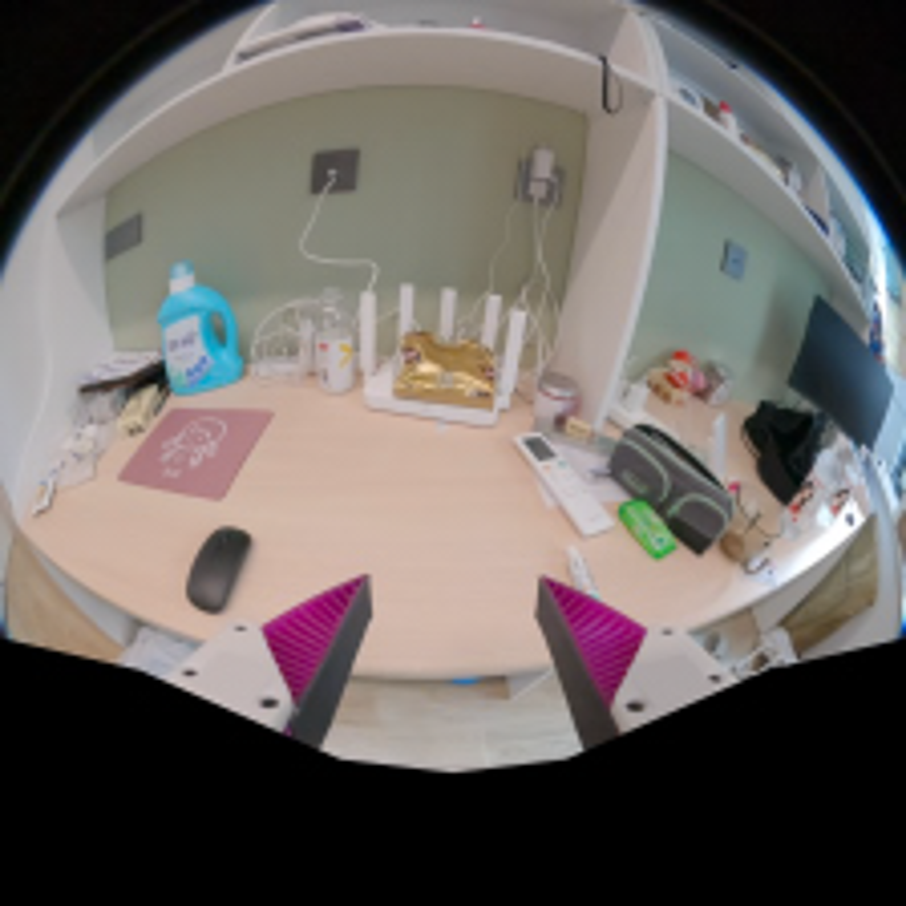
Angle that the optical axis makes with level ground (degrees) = 39
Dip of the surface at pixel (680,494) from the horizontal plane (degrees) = 79
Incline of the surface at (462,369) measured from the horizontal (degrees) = 65
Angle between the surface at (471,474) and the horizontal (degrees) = 0
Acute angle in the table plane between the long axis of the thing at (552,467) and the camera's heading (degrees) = 24
